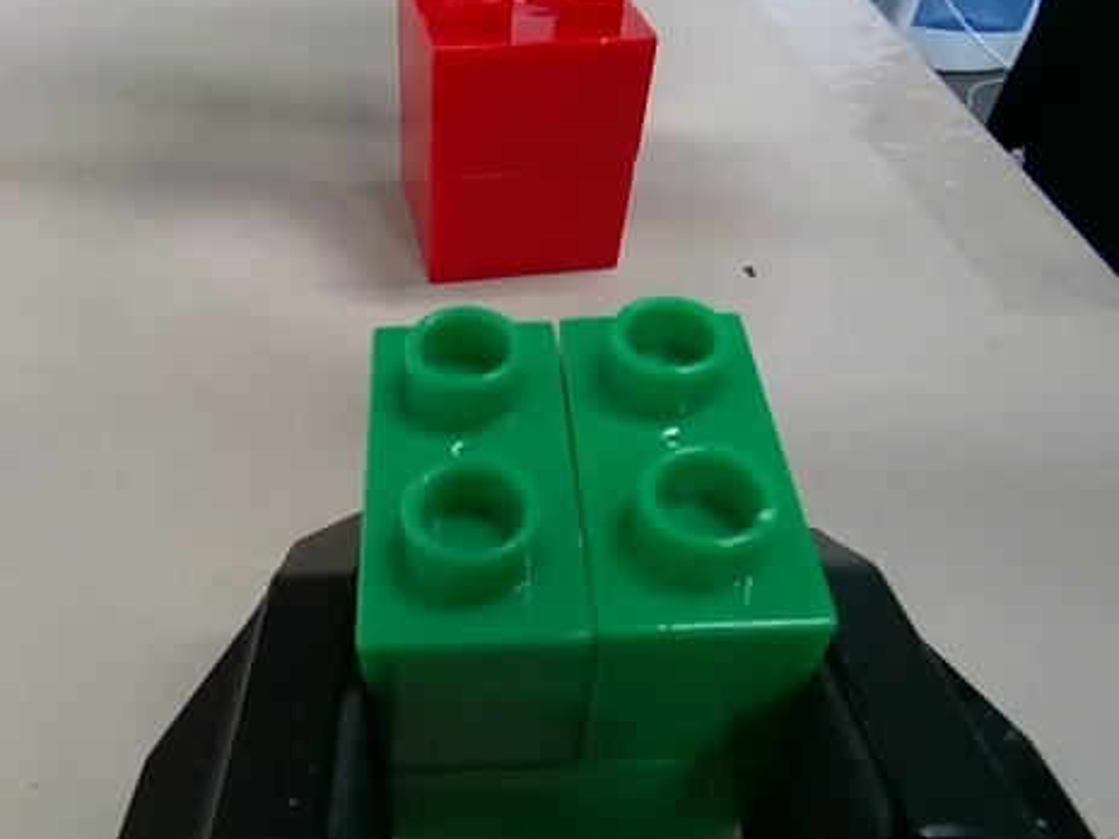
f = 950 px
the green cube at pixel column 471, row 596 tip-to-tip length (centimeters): 4
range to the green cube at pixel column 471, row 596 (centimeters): 7
